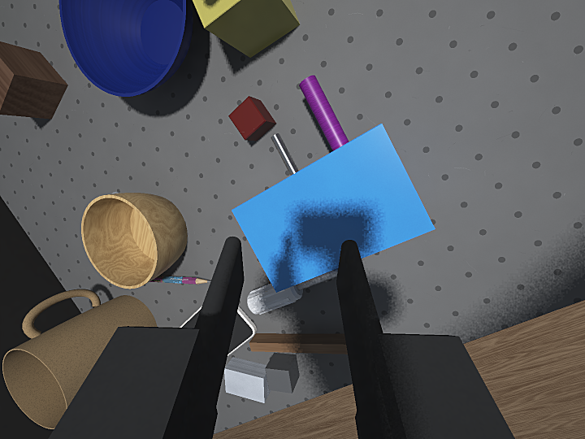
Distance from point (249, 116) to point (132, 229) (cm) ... 23.5
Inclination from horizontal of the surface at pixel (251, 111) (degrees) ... 1
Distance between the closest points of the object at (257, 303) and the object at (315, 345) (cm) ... 3.5
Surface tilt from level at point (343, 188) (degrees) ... 0
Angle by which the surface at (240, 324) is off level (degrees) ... 0
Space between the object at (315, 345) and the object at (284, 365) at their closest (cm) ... 1.5
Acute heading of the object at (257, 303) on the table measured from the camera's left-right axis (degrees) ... 29
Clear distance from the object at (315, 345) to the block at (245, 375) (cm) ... 3.2
